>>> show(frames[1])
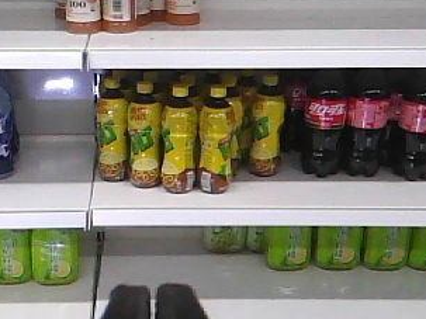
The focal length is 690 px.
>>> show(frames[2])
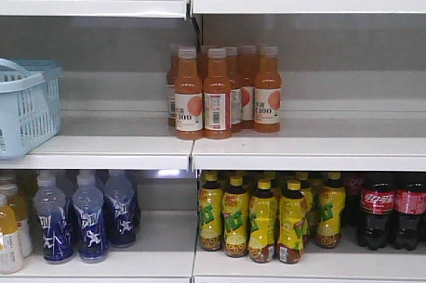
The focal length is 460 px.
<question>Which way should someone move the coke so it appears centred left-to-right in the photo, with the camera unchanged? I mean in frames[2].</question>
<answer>left</answer>
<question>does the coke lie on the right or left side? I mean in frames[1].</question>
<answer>right</answer>
